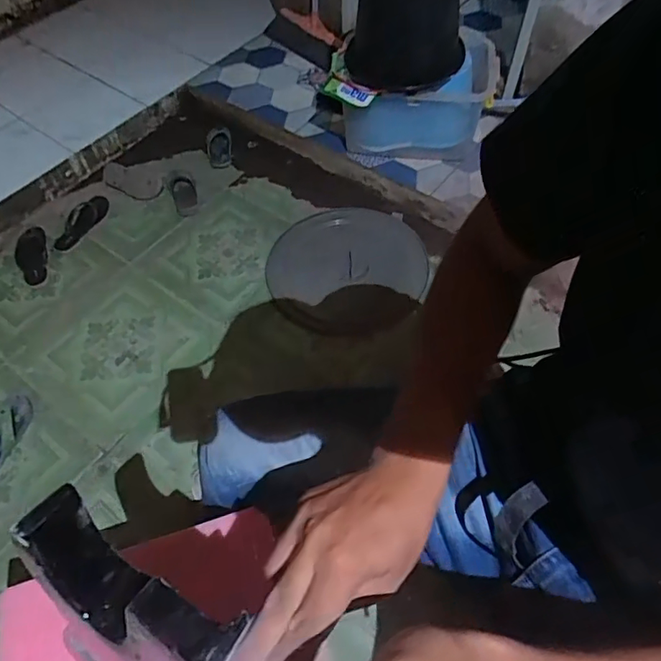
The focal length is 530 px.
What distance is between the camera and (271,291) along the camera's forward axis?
1.38 metres

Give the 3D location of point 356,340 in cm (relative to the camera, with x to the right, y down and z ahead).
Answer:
(6.5, 2.6, 131.3)

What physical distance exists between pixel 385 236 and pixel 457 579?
106.1 cm

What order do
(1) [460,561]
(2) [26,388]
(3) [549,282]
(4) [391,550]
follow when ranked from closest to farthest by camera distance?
1. (4) [391,550]
2. (3) [549,282]
3. (1) [460,561]
4. (2) [26,388]

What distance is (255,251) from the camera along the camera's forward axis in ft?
4.82

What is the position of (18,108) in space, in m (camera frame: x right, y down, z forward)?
(-1.025, -0.728, 1.729)

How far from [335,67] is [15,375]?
1.09 meters

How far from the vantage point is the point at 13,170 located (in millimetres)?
1592

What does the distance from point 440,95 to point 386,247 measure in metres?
0.40

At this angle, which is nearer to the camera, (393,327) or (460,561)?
(460,561)

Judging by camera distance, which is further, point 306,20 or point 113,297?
point 306,20

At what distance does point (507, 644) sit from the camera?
28.5cm

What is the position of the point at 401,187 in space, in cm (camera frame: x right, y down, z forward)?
(20.2, -40.4, 148.6)

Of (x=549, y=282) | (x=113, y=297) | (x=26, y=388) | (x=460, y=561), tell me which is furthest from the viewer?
(x=113, y=297)

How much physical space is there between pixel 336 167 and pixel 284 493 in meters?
1.14

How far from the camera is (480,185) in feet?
4.66

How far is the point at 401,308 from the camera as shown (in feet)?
4.43

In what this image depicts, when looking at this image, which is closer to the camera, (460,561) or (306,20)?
(460,561)

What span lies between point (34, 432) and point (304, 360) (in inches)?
25.11

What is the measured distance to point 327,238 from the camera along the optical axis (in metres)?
1.48

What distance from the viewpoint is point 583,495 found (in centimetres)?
39.6

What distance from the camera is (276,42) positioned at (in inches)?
71.69

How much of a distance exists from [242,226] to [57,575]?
4.100ft
